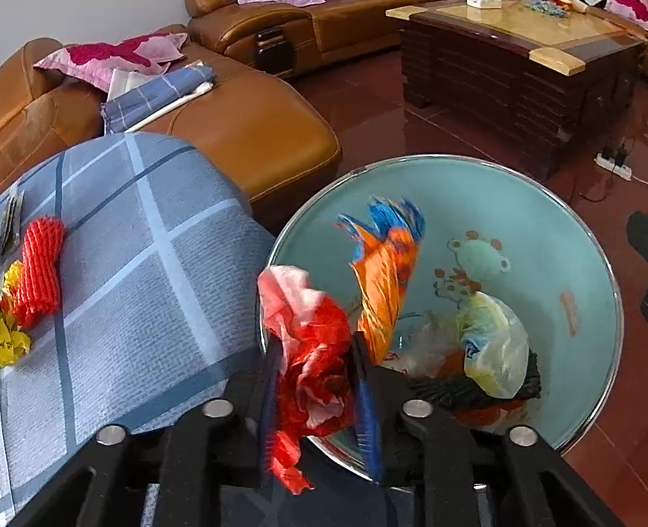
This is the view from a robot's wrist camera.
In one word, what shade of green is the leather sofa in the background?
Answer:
Brown.
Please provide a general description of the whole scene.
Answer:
A black gripper holds crumpled red and orange wrappers over a round, pale blue-green bin that already contains some discarded items. To the left, a blue checked cloth covers a surface on which a red textured object and a yellow crumpled item rest. Brown leather seating with pink patterned cushions and a dark wooden table stand on a glossy reddish floor in the background.
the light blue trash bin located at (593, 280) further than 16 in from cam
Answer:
nope
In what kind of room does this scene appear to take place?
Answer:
A living room.
